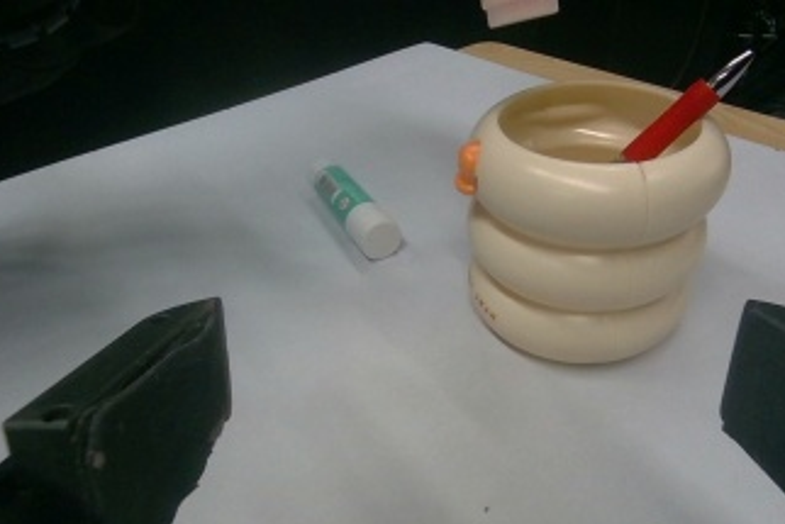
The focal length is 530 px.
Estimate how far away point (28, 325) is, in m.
0.29
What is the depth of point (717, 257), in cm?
29.0
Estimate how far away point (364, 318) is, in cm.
27.7
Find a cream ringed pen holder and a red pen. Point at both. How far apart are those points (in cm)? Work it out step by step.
Cream ringed pen holder: pixel (583, 223), depth ≈ 18.4 cm
Red pen: pixel (708, 91), depth ≈ 19.3 cm
Gap across the image ≈ 6.9 cm
Depth gap = 19.3 - 18.4 = 0.9 cm
Straight-line distance = sqrt(gap across the image^2 + depth gap^2) = sqrt(6.9^2 + 0.9^2) = 7.0 cm
